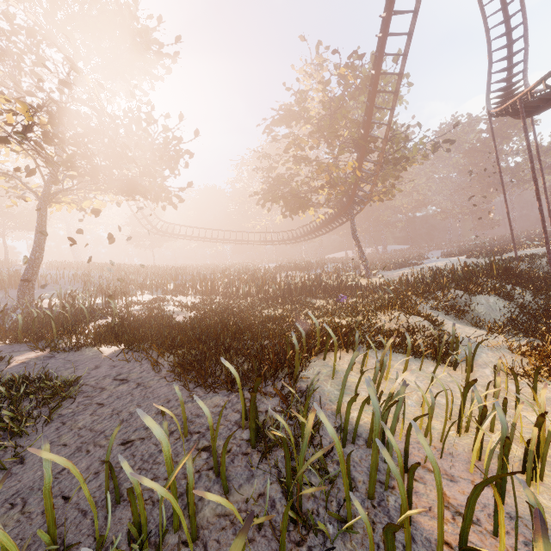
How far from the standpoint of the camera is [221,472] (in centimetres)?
273

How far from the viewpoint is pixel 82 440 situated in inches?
151

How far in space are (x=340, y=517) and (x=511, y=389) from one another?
6.34 metres

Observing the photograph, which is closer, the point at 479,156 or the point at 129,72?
the point at 129,72

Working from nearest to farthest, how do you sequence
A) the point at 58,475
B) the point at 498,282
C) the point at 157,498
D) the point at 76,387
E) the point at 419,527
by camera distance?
1. the point at 419,527
2. the point at 157,498
3. the point at 58,475
4. the point at 76,387
5. the point at 498,282

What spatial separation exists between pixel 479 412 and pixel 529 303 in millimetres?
11262

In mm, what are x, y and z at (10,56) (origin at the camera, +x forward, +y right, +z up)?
(11508, -11058, 9152)

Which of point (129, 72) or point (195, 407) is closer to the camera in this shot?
point (195, 407)

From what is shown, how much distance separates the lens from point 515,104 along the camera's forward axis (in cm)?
1788

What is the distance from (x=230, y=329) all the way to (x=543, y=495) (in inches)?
279

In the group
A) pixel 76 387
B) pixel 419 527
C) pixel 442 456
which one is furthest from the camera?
pixel 76 387

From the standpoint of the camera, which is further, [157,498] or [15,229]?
[15,229]

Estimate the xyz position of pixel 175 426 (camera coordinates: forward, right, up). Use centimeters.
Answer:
(403, -147, -221)

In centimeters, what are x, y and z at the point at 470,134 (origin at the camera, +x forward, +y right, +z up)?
(7494, 5304, 3829)

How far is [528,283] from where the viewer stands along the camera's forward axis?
13250mm

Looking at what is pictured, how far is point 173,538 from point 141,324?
822cm

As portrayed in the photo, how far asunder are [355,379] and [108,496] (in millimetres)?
4687

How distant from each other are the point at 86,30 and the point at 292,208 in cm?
1700

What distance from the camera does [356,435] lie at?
3.82 metres

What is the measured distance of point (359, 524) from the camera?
94.3 inches

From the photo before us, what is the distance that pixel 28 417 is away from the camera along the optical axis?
4.39m

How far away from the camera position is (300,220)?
69125 millimetres

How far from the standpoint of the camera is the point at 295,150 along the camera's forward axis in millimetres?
20812
